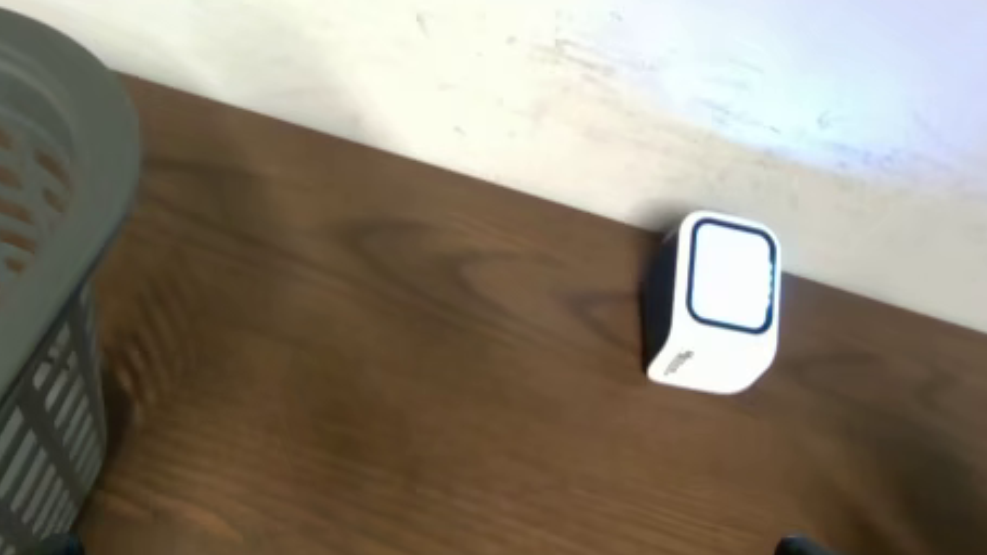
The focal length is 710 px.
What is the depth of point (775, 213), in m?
0.60
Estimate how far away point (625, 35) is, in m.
0.49
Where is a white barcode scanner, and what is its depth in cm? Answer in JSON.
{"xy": [712, 280], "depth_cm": 53.5}
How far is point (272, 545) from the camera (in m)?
0.45
